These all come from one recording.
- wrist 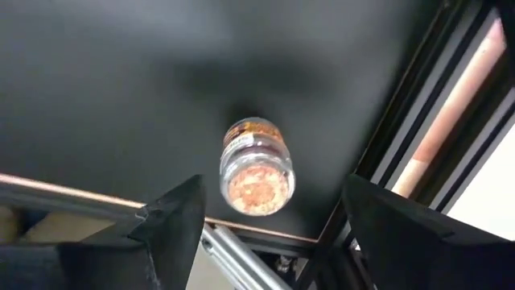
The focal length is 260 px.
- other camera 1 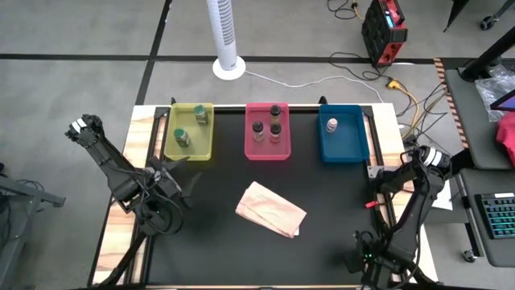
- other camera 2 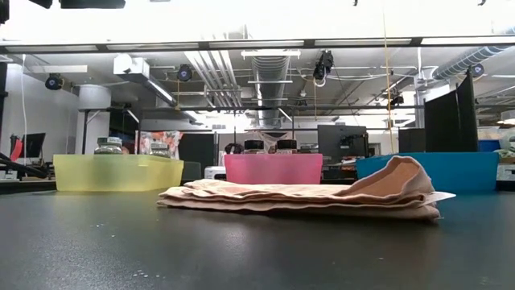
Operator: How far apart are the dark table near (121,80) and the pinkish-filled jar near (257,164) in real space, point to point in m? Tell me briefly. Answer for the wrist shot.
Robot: ~0.11 meters
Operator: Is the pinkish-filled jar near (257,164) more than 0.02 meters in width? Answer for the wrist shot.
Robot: Yes
